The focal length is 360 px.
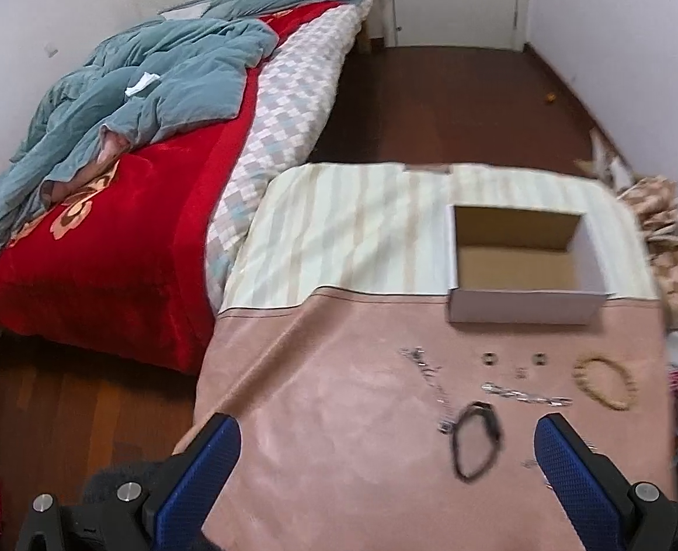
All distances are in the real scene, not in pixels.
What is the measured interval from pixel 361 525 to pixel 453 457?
0.368ft

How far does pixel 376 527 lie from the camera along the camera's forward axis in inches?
10.79

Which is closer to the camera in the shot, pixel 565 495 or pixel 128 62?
pixel 565 495

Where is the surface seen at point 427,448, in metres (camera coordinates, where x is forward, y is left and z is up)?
(0.311, -0.083, -0.167)

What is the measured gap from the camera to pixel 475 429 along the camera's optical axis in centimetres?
31.1

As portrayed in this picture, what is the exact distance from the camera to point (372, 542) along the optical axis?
0.27 metres

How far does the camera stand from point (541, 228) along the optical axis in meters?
0.39

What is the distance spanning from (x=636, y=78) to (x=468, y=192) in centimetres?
110.6

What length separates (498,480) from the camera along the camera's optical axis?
276 mm

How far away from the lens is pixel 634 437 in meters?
0.26

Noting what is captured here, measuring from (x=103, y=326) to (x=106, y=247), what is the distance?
212mm

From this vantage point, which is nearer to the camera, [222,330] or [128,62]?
[222,330]

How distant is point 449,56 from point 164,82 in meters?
1.80

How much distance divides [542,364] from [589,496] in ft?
1.04

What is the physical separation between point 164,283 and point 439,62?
6.486 feet

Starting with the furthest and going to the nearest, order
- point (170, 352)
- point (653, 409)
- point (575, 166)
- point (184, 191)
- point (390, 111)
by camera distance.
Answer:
point (390, 111)
point (575, 166)
point (170, 352)
point (184, 191)
point (653, 409)

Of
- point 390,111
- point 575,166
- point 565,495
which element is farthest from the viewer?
point 390,111

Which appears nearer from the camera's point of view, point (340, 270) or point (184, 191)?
point (340, 270)

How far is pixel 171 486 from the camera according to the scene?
0.07m

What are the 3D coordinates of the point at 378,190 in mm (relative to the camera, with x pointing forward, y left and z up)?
(518, -56, 126)

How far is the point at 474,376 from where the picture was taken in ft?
1.12

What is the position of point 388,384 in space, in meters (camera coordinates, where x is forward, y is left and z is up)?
(0.356, -0.050, -0.113)

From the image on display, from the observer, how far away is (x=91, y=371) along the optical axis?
0.96 metres
